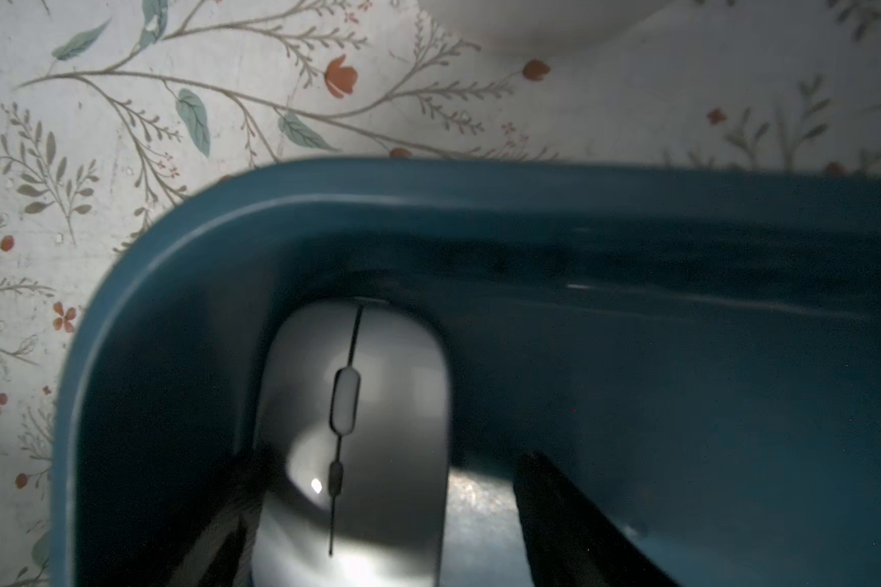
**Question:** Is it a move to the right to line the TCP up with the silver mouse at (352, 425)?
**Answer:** no

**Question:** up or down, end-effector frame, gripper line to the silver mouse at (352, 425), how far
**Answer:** 16 millimetres up

